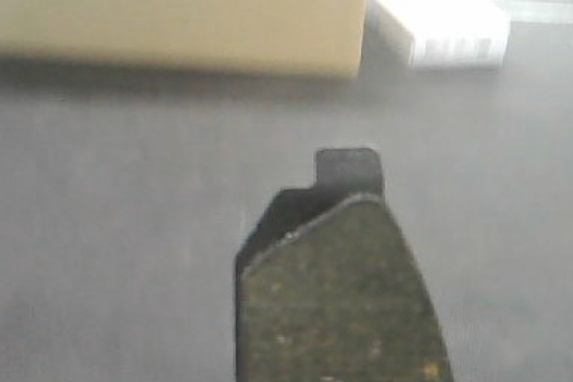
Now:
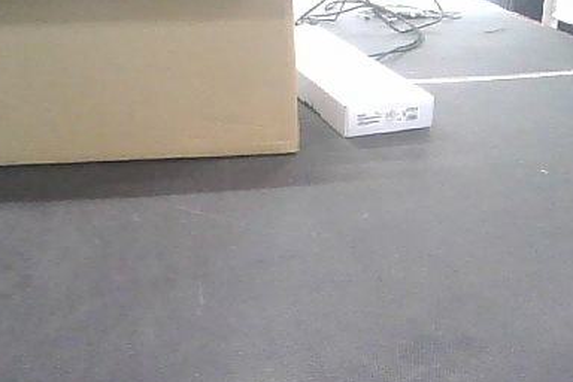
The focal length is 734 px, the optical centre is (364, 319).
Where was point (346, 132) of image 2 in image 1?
[411, 62]
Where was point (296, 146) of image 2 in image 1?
[356, 74]
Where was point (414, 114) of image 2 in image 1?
[485, 48]
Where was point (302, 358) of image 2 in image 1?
hidden
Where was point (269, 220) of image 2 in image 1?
[321, 147]
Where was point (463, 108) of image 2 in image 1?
[538, 48]
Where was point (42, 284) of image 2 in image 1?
[79, 188]
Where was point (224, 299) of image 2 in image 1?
hidden
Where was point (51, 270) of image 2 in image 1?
[89, 175]
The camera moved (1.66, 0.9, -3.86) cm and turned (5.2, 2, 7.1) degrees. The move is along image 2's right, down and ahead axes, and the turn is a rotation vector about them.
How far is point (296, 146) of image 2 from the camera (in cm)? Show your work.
Match in image 1: (356, 74)
Lens distortion: small
With the camera's turn undone = (356, 74) rotated by (-5.2, -2, -7.1) degrees = (305, 150)
Disparity in x = 305 - 296 = 9 px, too small to triangulate
Estimated depth ~ 97.7 cm
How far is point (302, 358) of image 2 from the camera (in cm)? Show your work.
Match in image 1: hidden, so can't triangulate
Estimated depth ~ 57.0 cm
